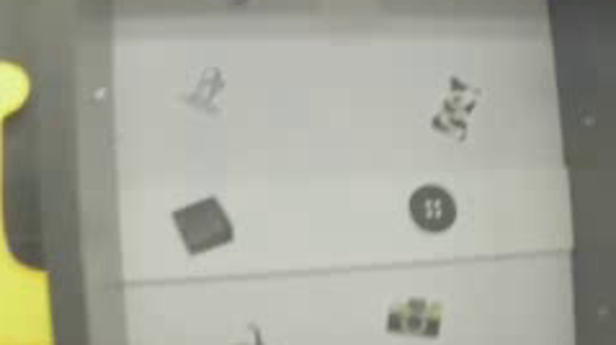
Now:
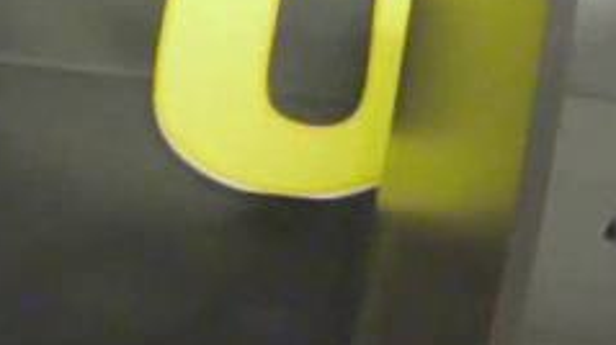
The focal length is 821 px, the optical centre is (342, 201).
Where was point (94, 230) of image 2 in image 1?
out of view
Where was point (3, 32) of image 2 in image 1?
out of view
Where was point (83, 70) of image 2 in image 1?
out of view
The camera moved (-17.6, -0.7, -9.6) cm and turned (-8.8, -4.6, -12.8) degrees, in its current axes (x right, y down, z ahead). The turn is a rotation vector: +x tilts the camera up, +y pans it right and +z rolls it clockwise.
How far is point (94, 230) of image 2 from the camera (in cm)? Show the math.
Same point in image 1: out of view, so can't triangulate
Depth by eye ≈ 83.4 cm
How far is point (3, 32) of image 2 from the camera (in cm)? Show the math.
Same point in image 1: out of view, so can't triangulate
Depth by eye ≈ 80.0 cm
